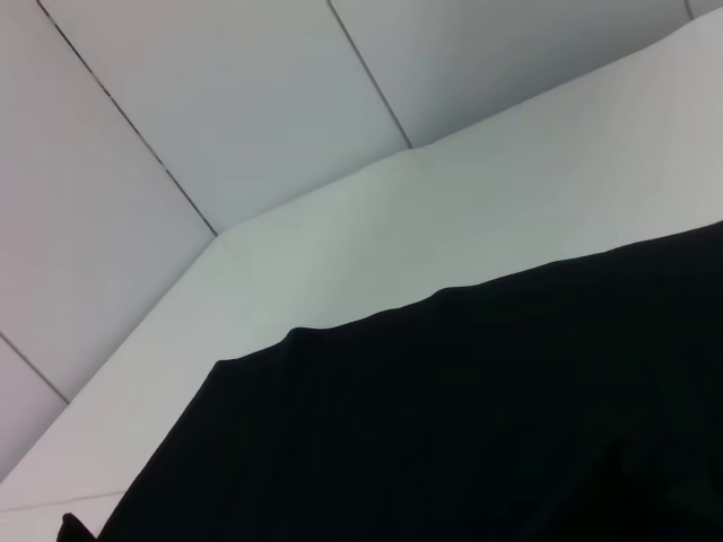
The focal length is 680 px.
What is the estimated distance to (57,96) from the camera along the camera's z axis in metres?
1.01

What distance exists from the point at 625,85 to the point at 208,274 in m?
0.64

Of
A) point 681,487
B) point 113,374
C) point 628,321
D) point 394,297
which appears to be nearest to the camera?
point 681,487

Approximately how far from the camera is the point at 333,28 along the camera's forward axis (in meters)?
0.92

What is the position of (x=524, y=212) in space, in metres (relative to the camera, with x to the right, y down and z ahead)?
(0.146, -0.056, 0.639)

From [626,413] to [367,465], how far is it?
173mm

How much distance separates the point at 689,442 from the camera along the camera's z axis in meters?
0.33

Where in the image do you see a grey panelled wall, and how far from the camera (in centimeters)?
[226,112], 104.9 centimeters

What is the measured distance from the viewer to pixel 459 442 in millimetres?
426

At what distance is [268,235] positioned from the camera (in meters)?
1.05

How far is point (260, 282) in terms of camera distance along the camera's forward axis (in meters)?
0.89

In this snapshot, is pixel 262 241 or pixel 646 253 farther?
pixel 262 241

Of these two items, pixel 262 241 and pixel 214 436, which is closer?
pixel 214 436

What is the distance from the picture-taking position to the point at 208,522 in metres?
0.51

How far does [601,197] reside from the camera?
585 mm

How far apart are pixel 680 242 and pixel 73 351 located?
81.3 cm

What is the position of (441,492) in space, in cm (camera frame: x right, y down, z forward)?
(4.2, 12.8, 40.0)

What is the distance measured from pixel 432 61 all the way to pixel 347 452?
0.60m

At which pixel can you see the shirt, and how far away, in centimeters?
(452, 428), 43.9 centimeters
